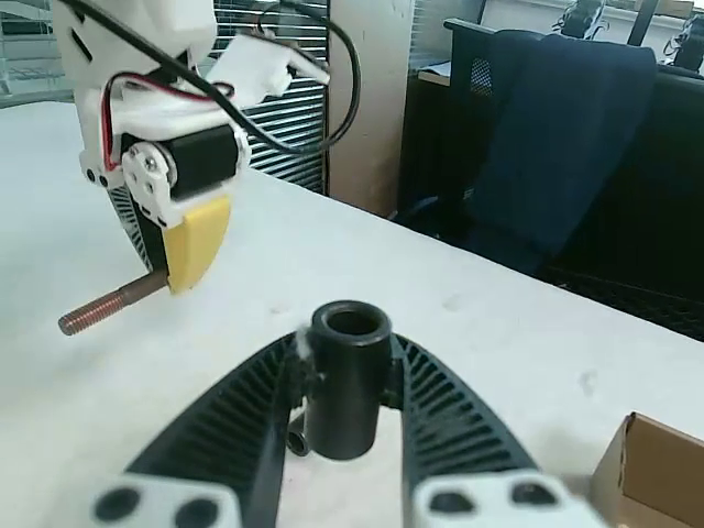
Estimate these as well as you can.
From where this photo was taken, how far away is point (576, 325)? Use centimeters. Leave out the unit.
40.5
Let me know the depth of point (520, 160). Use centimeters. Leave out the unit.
48.0
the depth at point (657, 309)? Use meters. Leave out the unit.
0.639
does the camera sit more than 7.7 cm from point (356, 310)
Yep
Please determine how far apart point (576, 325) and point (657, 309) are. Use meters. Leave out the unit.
0.310
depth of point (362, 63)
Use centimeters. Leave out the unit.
116.1
